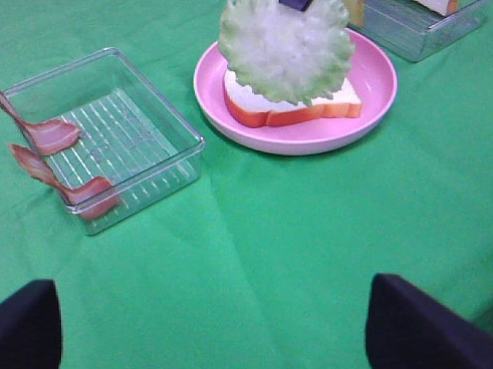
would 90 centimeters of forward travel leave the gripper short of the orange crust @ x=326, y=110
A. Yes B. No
B. No
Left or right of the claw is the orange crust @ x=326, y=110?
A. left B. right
B. right
